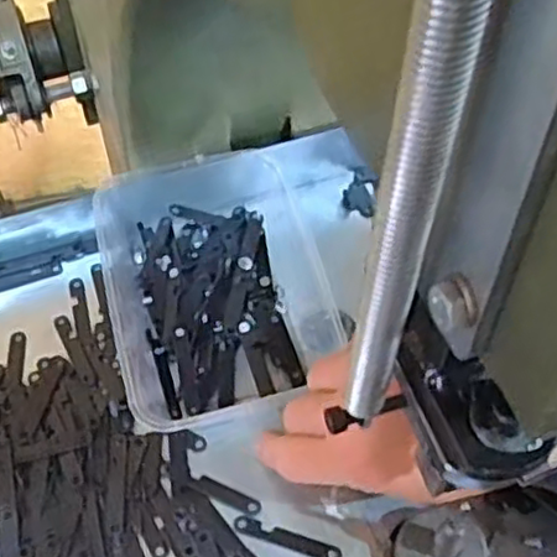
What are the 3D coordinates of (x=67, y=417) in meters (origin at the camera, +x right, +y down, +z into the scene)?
(-0.108, 0.071, 0.407)

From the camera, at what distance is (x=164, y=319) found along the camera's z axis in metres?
0.443

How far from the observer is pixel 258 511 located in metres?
0.385

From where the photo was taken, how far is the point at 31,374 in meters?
0.428

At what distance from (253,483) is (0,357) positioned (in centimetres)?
15.9

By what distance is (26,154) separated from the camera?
144.3cm

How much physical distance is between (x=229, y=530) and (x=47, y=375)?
131mm

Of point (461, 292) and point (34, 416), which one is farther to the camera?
point (34, 416)

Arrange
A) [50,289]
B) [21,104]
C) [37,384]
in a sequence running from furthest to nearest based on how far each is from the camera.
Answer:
[21,104] → [50,289] → [37,384]

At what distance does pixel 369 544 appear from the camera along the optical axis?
376mm

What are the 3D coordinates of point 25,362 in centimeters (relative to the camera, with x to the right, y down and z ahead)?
(-13.9, 4.6, 43.5)

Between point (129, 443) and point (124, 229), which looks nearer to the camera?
point (129, 443)

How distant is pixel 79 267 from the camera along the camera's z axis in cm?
47.3

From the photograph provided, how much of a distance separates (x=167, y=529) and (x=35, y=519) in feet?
0.209

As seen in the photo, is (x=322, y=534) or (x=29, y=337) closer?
(x=322, y=534)

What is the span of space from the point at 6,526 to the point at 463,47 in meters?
0.332

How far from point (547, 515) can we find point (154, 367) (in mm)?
208

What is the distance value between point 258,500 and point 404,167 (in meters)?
0.277

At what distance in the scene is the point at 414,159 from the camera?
0.469 ft

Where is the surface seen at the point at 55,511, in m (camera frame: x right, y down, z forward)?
(-0.108, 0.112, 0.379)

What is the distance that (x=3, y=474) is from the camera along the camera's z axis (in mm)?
389

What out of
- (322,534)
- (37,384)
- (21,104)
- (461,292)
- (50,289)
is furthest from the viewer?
(21,104)

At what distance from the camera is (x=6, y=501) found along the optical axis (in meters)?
0.381
